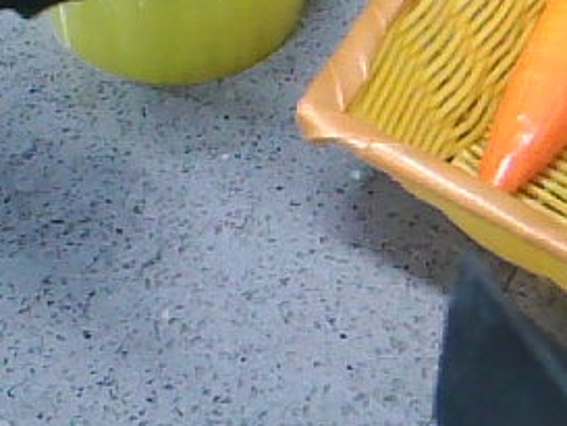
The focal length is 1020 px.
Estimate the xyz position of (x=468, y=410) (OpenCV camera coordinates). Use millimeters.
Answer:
(19, 20, 110)

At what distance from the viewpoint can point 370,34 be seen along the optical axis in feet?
1.040

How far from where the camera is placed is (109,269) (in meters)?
0.344

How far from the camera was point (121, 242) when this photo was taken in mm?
350

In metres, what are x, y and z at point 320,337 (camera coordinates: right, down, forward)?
(0.011, 0.039, 0.334)

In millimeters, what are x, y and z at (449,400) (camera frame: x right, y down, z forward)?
(18, 20, 117)

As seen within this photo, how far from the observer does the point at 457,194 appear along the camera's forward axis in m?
0.282

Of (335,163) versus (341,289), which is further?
(335,163)

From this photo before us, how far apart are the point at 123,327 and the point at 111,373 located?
0.052 ft

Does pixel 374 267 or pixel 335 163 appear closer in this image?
pixel 374 267

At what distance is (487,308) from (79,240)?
0.256m

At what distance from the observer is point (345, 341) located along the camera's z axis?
1.093 ft

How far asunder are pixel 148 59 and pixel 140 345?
0.365 feet

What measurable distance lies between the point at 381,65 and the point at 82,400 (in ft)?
0.452

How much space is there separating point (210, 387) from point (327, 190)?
0.276 feet

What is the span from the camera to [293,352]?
0.330 m

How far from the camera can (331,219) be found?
0.359m

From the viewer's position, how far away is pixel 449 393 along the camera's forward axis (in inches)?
4.60

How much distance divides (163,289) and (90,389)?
4.1 cm

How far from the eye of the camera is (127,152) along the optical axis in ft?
1.219
